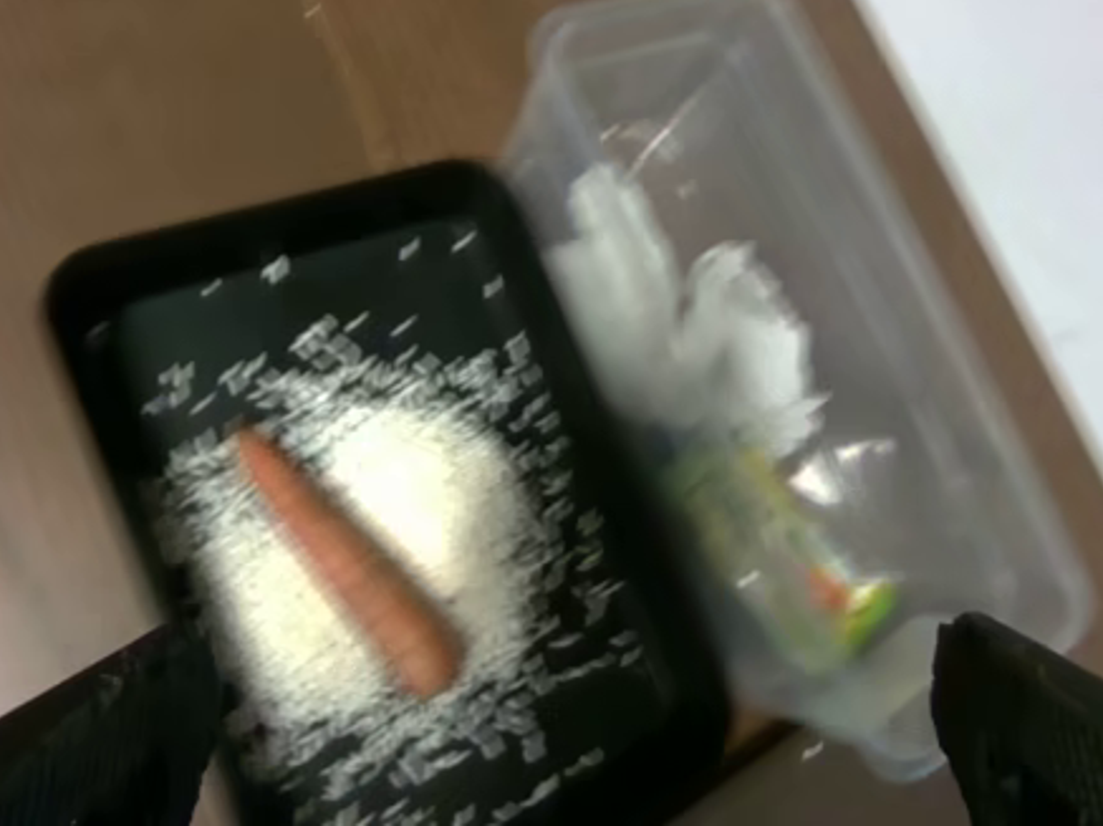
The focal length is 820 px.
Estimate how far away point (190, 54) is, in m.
0.360
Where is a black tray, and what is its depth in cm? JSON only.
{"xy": [140, 322], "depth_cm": 32.2}
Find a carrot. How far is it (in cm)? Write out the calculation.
Location: (392, 612)
Endpoints: (245, 430), (449, 684)
Apparent size = sqrt((449 - 245)**2 + (684 - 430)**2) = 326 px
Physical size ~ 12.6 cm
Depth = focal length * physical size / apparent size = 820 * 12.6 / 326 = 31.7 cm
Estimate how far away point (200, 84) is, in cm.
35.8
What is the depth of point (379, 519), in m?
0.337
